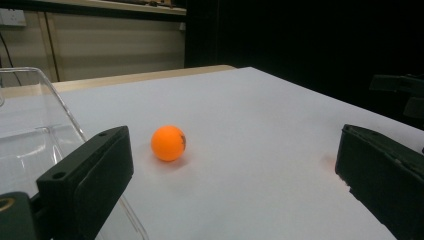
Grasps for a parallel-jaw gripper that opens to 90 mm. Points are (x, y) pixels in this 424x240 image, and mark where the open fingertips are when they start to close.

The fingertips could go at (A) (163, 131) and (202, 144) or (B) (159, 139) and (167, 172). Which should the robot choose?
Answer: B

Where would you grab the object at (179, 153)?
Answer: [[149, 144], [192, 159]]

